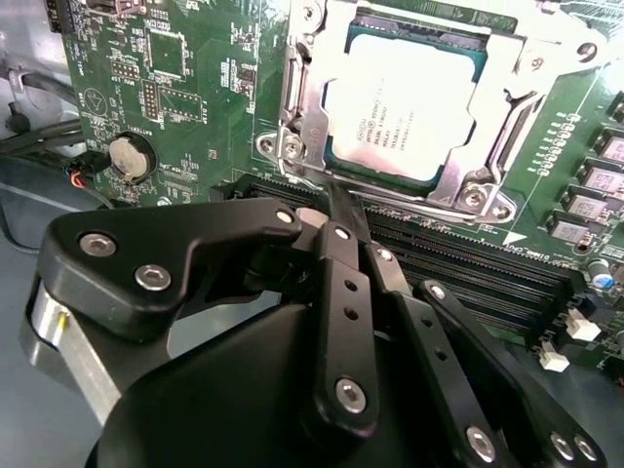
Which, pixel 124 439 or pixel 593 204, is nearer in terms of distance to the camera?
pixel 124 439

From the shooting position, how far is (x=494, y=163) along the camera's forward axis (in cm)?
13.0

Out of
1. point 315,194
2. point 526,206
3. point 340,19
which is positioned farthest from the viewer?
point 315,194

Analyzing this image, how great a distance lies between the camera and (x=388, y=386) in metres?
0.081

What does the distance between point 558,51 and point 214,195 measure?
0.127 meters

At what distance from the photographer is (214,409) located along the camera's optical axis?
0.060 metres

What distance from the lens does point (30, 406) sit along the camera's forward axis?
0.129 m

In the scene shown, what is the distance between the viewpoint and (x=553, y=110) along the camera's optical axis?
12.1cm

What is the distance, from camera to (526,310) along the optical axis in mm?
161

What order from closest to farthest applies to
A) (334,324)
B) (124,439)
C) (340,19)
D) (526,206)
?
(124,439) → (334,324) → (340,19) → (526,206)

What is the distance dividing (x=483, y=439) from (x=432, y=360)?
0.059ft

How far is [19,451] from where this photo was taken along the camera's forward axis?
11.8cm

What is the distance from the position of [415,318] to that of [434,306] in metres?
0.022

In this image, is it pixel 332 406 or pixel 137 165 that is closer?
pixel 332 406

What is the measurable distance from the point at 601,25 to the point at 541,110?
2.5 cm

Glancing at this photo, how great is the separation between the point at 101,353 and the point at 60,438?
0.085 metres

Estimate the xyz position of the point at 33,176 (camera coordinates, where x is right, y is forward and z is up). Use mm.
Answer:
(-165, 227, 32)

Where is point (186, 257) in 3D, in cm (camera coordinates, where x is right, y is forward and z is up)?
(-2.6, 8.2, -0.6)

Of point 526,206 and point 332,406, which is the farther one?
point 526,206

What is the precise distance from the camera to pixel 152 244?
8.0cm

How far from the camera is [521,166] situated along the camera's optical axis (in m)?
0.133

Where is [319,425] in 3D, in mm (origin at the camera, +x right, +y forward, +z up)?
(1, 61, -31)

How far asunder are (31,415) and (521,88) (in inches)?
7.41
